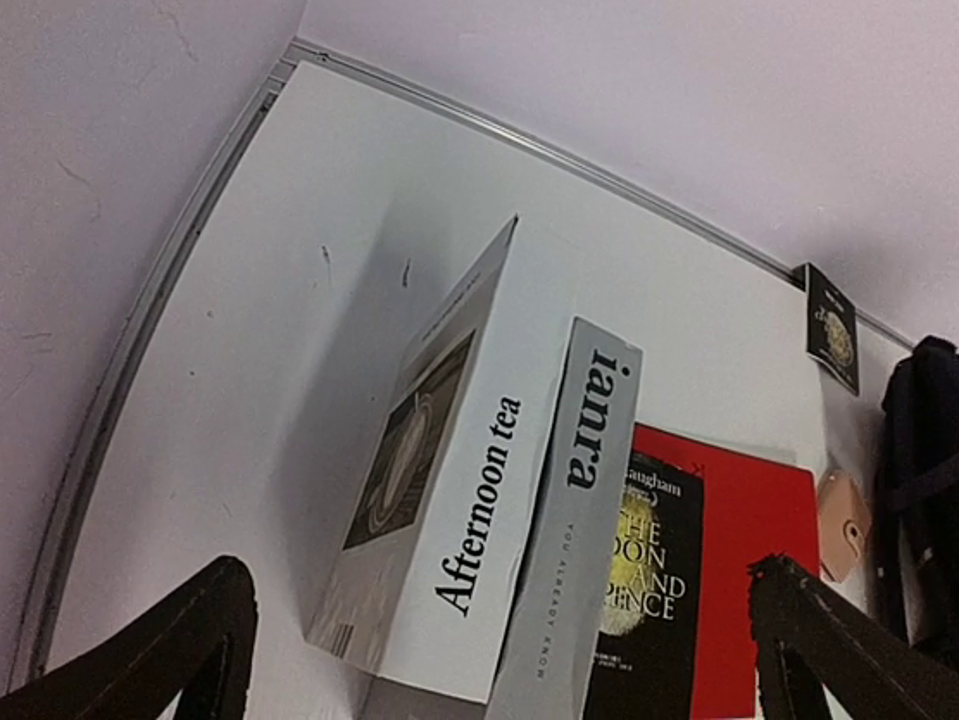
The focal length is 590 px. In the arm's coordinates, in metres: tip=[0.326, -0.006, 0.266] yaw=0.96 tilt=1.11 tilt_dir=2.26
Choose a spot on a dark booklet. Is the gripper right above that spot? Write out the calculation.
Dark booklet: at (645, 658)
Spot straight below the gripper: (298, 617)
Error right in the image ≈ 0.217 m
Error up in the image ≈ -0.023 m
Image right, in the arm's axes = (cos(yaw), sin(yaw)) = (cos(0.96), sin(0.96)) = (0.574, 0.819)
Image up, in the arm's axes = (-sin(yaw), cos(yaw)) = (-0.819, 0.574)
Move = error right · image right + error up · image up = 0.217 · (0.574, 0.819) + (-0.023) · (-0.819, 0.574) = (0.143, 0.165) m
Target = tip + move = (0.326, -0.006) + (0.143, 0.165) = (0.469, 0.159) m
Distance to move = √(0.143² + 0.165²) = 0.218 m
Lined up (within 0.02 m)? 0.218 ≥ 0.02, so no
